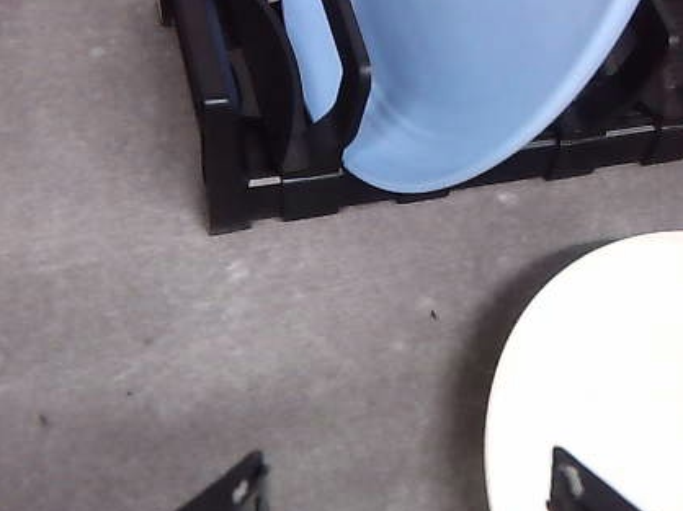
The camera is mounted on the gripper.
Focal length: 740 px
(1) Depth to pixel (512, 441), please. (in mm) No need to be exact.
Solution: 264 mm.
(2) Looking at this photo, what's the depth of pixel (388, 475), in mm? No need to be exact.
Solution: 269 mm.
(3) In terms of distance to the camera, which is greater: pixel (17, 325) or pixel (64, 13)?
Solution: Pixel (64, 13).
